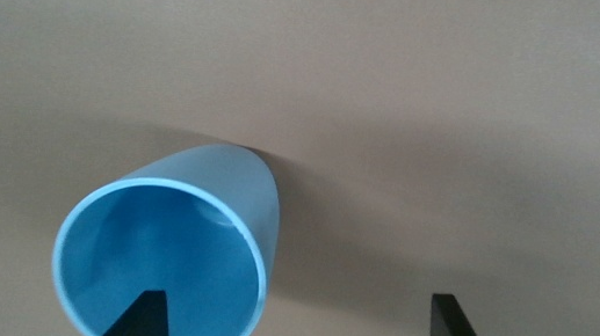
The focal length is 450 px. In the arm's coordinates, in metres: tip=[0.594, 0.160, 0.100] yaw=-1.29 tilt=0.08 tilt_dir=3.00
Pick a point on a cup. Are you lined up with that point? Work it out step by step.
Cup: pixel (183, 227)
Going straight down, the gripper lands at: (318, 207)
Offset right in the image ~ -0.074 m
Offset up in the image ~ -0.004 m
Image right, in the arm's axes = (cos(yaw), sin(yaw)) = (cos(-1.29), sin(-1.29)) = (0.277, -0.961)
Image up, in the arm's axes = (-sin(yaw), cos(yaw)) = (0.961, 0.277)
Move = offset right * image right + offset up * image up = -0.074 * (0.277, -0.961) + (-0.004) * (0.961, 0.277) = (-0.024, 0.070) m
Target = tip + move = (0.594, 0.160) + (-0.024, 0.070) = (0.570, 0.230) m
Length of the move = sqrt((-0.024)**2 + 0.070**2) = 0.074 m
Lined up (within 0.02 m)? 0.074 >= 0.02, so no
